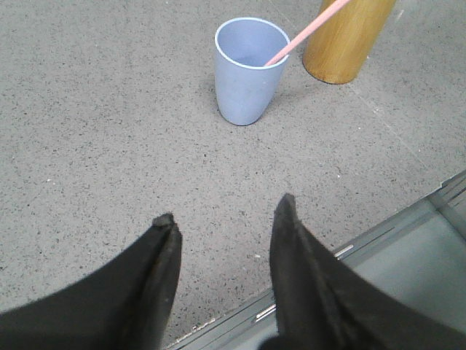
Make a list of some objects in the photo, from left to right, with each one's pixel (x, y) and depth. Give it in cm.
light blue cup: [245, 87]; 36.9 cm
pink straw: [285, 49]; 35.5 cm
brown cylinder: [336, 52]; 45.5 cm

